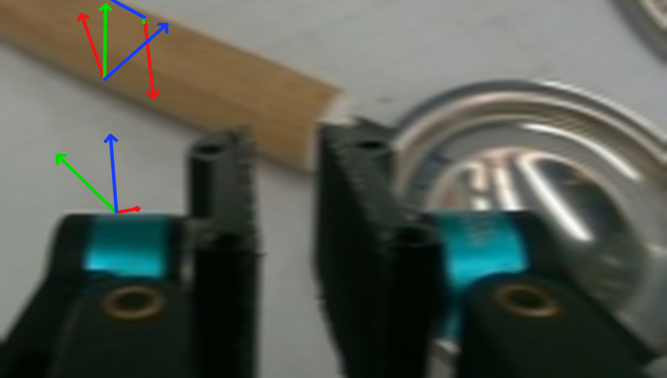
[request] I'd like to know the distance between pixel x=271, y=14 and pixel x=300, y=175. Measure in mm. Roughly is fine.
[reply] 53 millimetres
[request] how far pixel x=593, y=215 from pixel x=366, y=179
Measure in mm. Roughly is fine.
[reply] 93 millimetres
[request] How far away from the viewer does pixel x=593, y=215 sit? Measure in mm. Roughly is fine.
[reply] 167 millimetres
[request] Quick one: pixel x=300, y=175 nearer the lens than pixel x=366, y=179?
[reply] no
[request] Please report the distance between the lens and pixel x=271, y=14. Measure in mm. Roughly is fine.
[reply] 194 millimetres
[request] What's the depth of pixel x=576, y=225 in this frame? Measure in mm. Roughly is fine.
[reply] 165 millimetres
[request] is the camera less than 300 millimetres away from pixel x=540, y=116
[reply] yes
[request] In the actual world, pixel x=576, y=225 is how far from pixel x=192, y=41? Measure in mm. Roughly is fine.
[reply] 94 millimetres
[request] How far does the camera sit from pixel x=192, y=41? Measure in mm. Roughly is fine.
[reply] 165 millimetres
